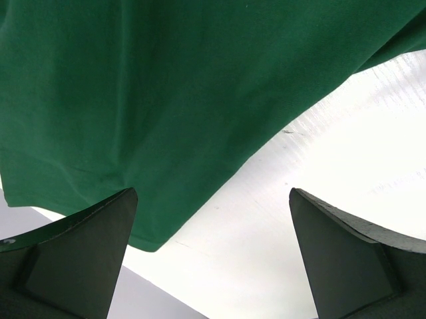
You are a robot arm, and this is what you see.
In the left-right direction, how far is the green cloth at pixel 133,86 from the fingers? Measure in cm. Reply in plain English.
Answer: 5 centimeters left, more or less.
How far ahead of the fingertips is the green cloth at pixel 133,86, measured along the gripper's pointing direction? Measure in cm. Reply in plain English.
Answer: That'd be 7 centimeters.
